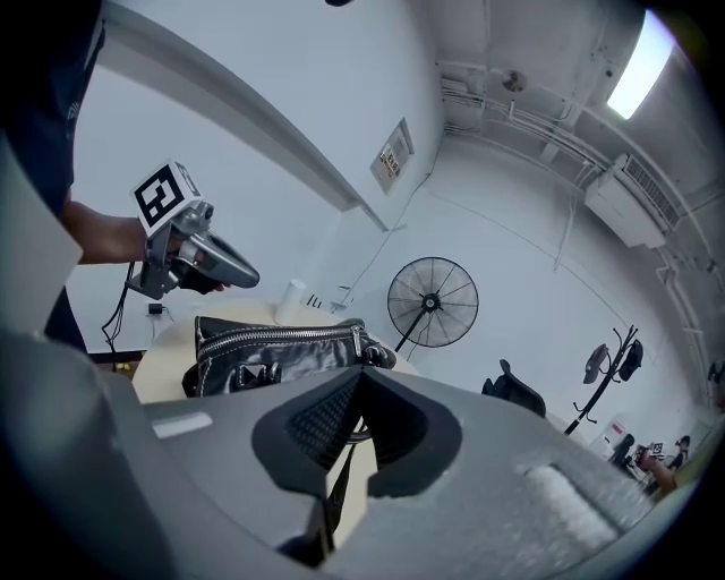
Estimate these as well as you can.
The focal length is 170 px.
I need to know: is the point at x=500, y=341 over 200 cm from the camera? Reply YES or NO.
NO

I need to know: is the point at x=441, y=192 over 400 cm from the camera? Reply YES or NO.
NO

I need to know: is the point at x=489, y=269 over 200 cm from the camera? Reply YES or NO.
NO

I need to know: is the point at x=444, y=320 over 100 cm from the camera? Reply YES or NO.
YES

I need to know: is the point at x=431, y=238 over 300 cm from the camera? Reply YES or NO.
NO

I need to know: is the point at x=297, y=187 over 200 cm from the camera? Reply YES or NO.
NO

